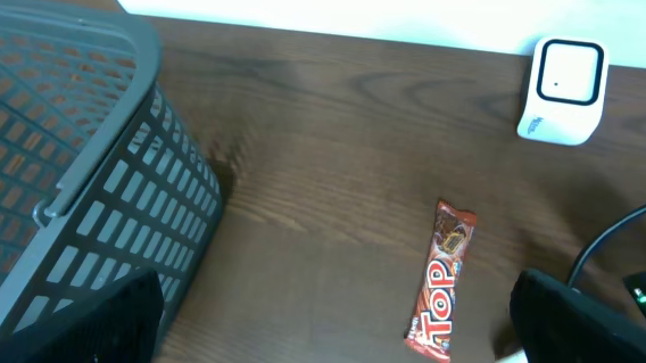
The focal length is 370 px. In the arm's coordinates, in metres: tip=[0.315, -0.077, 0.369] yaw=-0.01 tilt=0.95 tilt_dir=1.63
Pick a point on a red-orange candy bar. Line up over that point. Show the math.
Red-orange candy bar: at (430, 327)
Going straight down, the gripper lands at: (363, 340)
Error right in the picture ≈ 0.077 m
Error up in the picture ≈ 0.013 m
Picture right, in the arm's axes = (cos(yaw), sin(yaw)) = (cos(-0.01), sin(-0.01)) = (1.000, -0.010)
Picture up, in the arm's axes = (-sin(yaw), cos(yaw)) = (0.010, 1.000)
Move = error right × picture right + error up × picture up = 0.077 × (1.000, -0.010) + 0.013 × (0.010, 1.000) = (0.077, 0.012) m
New position = tip + move = (0.315, -0.077) + (0.077, 0.012) = (0.392, -0.065) m
Distance to move = √(0.077² + 0.012²) = 0.078 m
Lined up before moving (within 0.02 m)? 0.078 ≥ 0.02, so no
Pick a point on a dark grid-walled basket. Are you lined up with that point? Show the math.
Dark grid-walled basket: at (94, 205)
Going straight down, the gripper lands at: (363, 340)
Error right in the picture ≈ -0.194 m
Error up in the picture ≈ 0.083 m
Picture right, in the arm's axes = (cos(yaw), sin(yaw)) = (cos(-0.01), sin(-0.01)) = (1.000, -0.010)
Picture up, in the arm's axes = (-sin(yaw), cos(yaw)) = (0.010, 1.000)
Move = error right × picture right + error up × picture up = -0.194 × (1.000, -0.010) + 0.083 × (0.010, 1.000) = (-0.193, 0.085) m
New position = tip + move = (0.315, -0.077) + (-0.193, 0.085) = (0.122, 0.008) m
Distance to move = √((-0.193)² + 0.085²) = 0.211 m
Lined up (within 0.02 m)? 0.211 ≥ 0.02, so no
